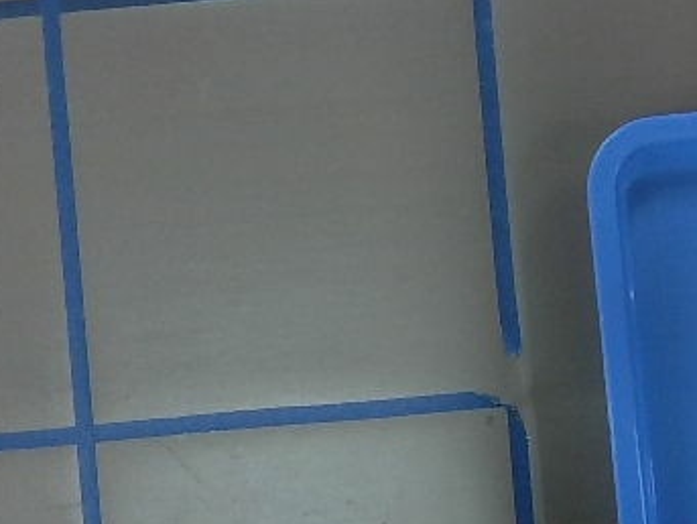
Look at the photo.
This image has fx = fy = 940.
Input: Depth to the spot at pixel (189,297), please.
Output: Estimated at 53.6 centimetres.
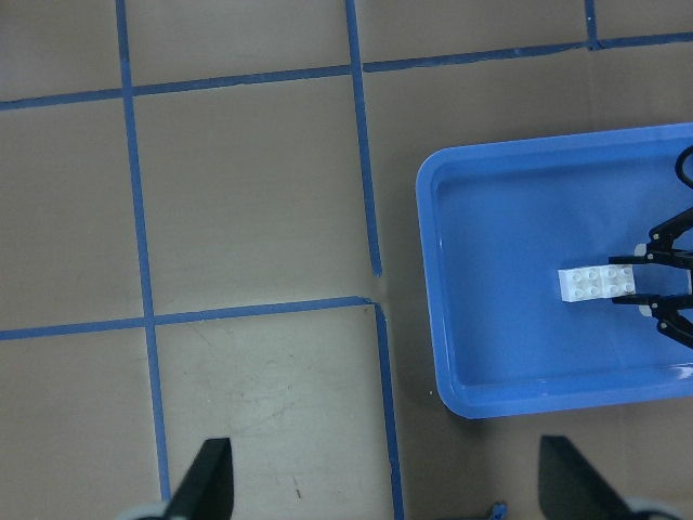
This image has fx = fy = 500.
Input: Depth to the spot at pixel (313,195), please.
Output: Estimated at 52.2 centimetres.
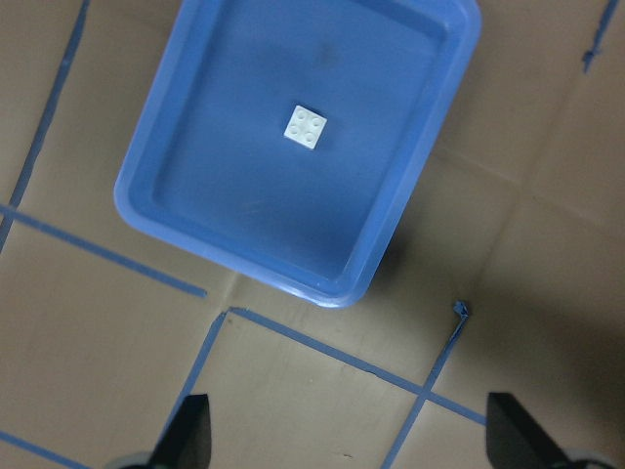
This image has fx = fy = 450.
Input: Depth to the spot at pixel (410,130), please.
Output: Estimated at 43.9 centimetres.
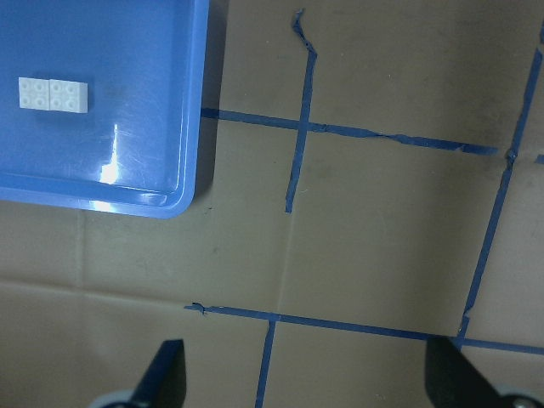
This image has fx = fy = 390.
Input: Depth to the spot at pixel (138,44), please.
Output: Estimated at 42.3 centimetres.
